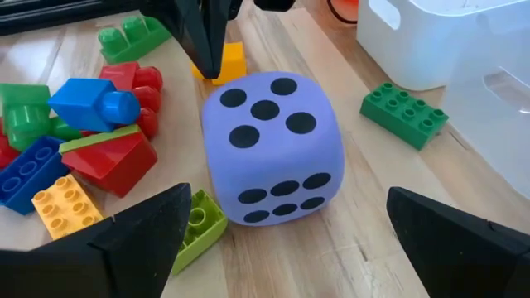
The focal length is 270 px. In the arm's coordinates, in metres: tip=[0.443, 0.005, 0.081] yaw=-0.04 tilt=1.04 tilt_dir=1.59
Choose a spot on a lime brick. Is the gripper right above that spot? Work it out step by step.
Lime brick: at (196, 229)
Where the gripper would land: (294, 264)
Offset right in the picture ≈ -0.064 m
Offset up in the picture ≈ 0.017 m
Picture right, in the arm's axes = (cos(yaw), sin(yaw)) = (cos(-0.04), sin(-0.04)) = (0.999, -0.040)
Picture up, in the arm's axes = (-sin(yaw), cos(yaw)) = (0.040, 0.999)
Move = offset right * picture right + offset up * picture up = -0.064 * (0.999, -0.040) + 0.017 * (0.040, 0.999) = (-0.063, 0.020) m
Target = tip + move = (0.443, 0.005) + (-0.063, 0.020) = (0.380, 0.025) m
Distance to move = sqrt((-0.063)^2 + 0.020^2) = 0.066 m
Lined up (within 0.02 m)? 0.066 >= 0.02, so no
